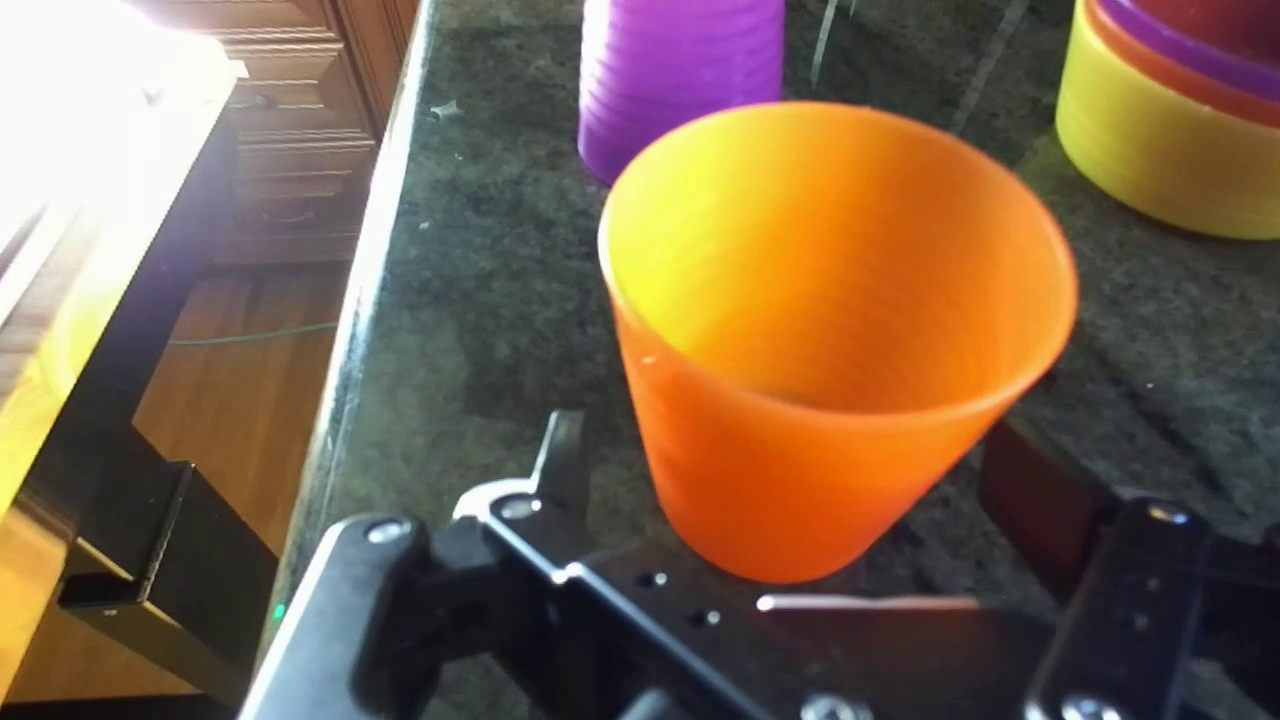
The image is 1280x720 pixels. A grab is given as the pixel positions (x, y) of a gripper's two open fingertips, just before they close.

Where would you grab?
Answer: [[587, 293], [1041, 414]]

